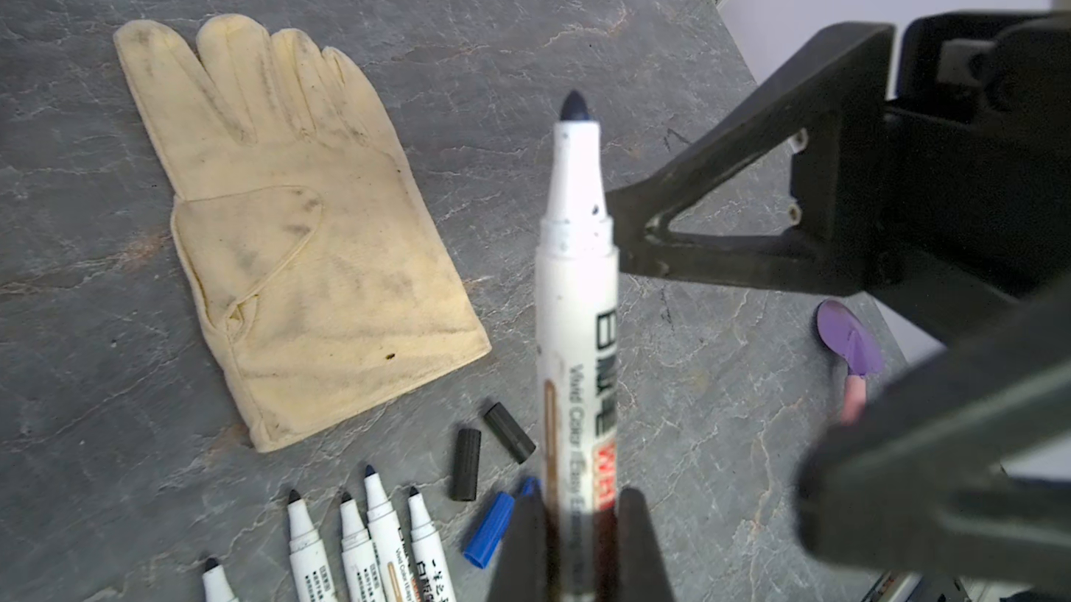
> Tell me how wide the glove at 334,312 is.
The glove at 334,312 is roughly 13.7 centimetres across.
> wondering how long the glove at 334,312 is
Tip to tip, the glove at 334,312 measures about 24.1 centimetres.
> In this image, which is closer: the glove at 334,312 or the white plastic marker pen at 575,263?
Between the glove at 334,312 and the white plastic marker pen at 575,263, the lens is nearest to the white plastic marker pen.
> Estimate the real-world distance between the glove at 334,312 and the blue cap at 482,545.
Measured point to point, the glove at 334,312 and the blue cap at 482,545 are 14.0 centimetres apart.
